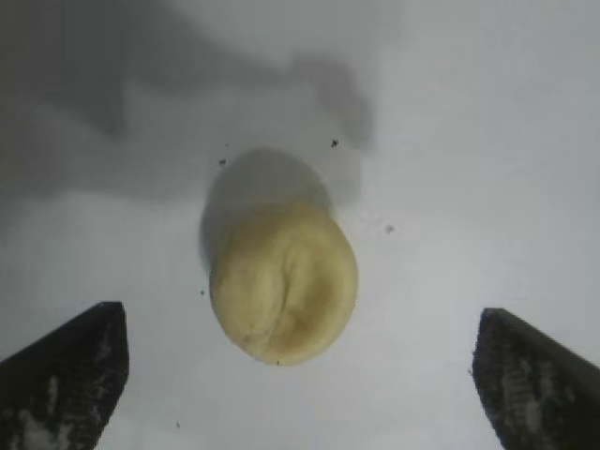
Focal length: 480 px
<question>The spot at pixel (406, 215) to the spot at pixel (484, 277), how far?
Options: 95 mm | 21 mm | 10 mm | 44 mm</question>
<answer>44 mm</answer>
<question>How far is the spot at pixel (421, 33) from me, looking through this camera?
Options: 309 mm | 195 mm</question>
<answer>195 mm</answer>
<question>Give the depth of the spot at pixel (576, 235) relative to the camera.
Options: 485 mm | 317 mm | 207 mm</question>
<answer>207 mm</answer>
<question>What is the distance between the camera and the spot at pixel (420, 372)?
Options: 901 mm | 1829 mm | 444 mm | 219 mm</question>
<answer>219 mm</answer>
